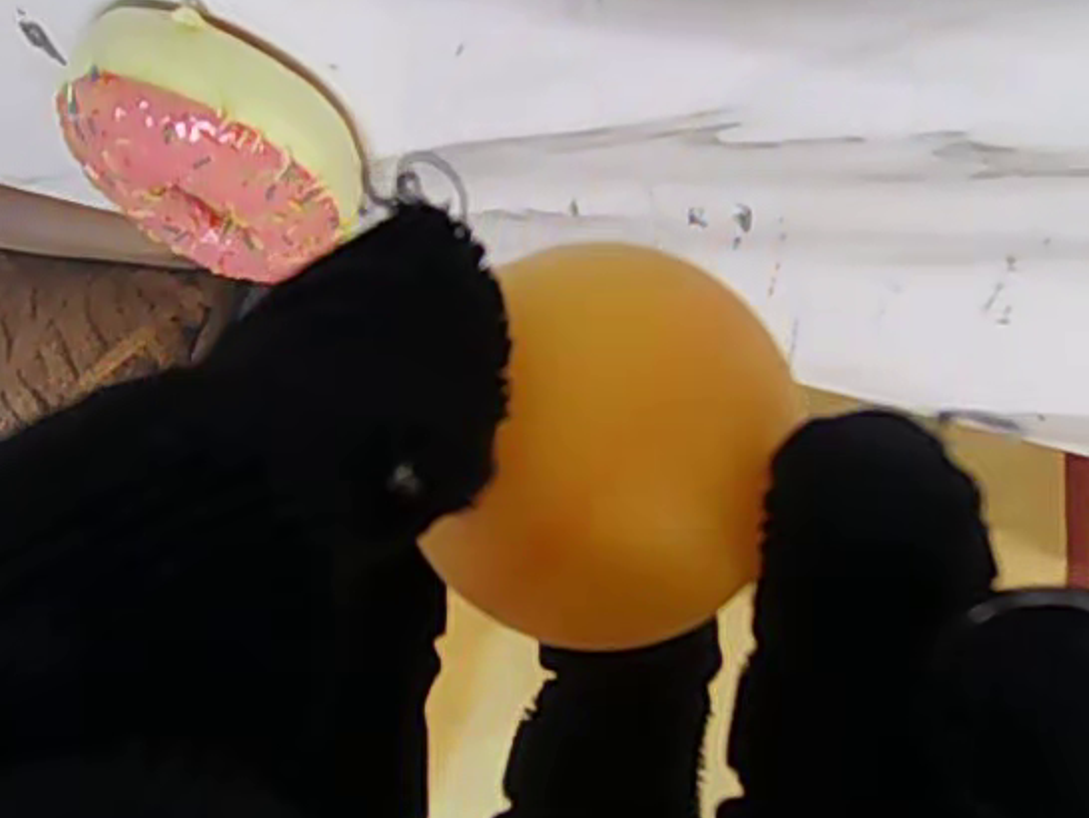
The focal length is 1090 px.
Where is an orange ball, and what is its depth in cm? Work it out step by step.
Position in the image: (599, 549)
Edges: (565, 645), (673, 257)
Apparent size = sqrt((673 - 565)**2 + (645 - 257)**2) = 403 px
Real size ~ 4.4 cm
Depth = focal length * real size / apparent size = 1090 * 4.4 / 403 = 11.9 cm
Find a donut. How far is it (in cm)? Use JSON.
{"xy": [210, 140], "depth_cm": 26.4}
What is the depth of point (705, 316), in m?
0.12
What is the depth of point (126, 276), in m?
0.55
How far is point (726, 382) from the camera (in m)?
0.12
